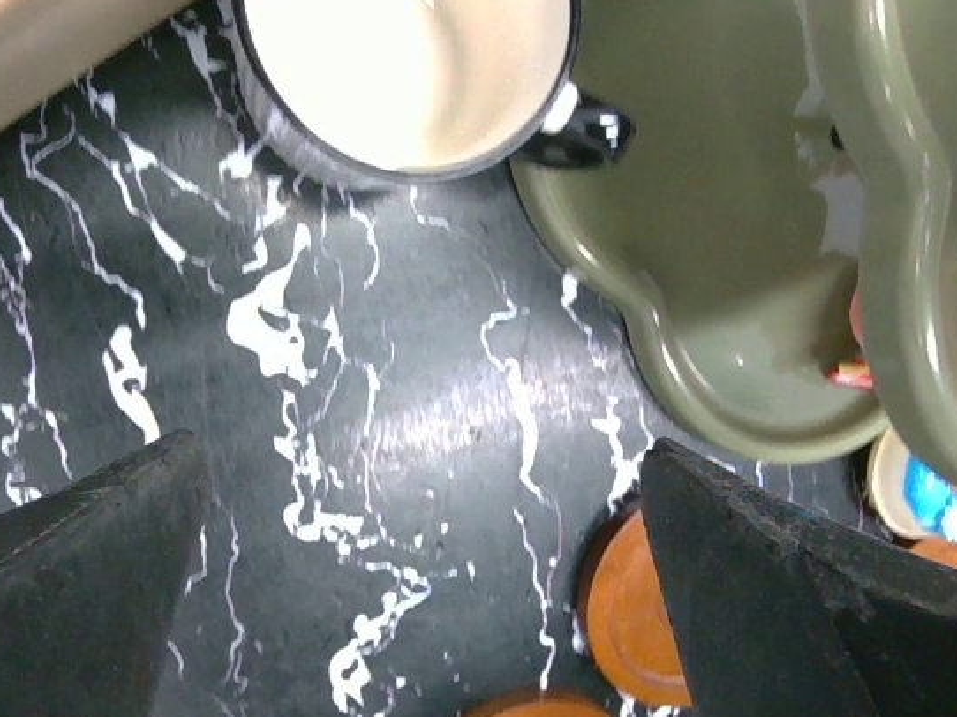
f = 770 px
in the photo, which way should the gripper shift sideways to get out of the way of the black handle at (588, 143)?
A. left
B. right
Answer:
A
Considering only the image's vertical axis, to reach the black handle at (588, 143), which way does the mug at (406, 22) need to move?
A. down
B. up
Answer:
A
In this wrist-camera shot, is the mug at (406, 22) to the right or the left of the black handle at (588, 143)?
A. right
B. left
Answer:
B
